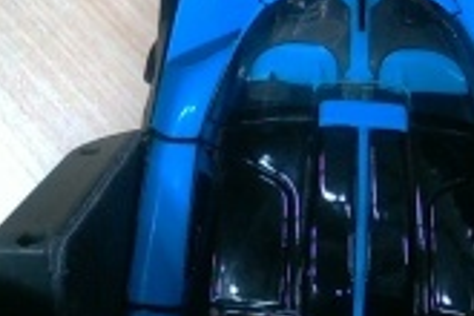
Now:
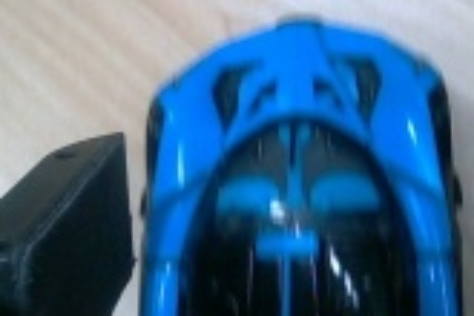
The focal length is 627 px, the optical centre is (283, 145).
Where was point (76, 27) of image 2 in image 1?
out of view
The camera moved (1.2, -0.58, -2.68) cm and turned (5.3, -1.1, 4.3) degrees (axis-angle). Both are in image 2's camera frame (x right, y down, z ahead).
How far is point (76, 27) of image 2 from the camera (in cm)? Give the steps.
Match in image 1: out of view, so can't triangulate
Depth ≈ 18.5 cm
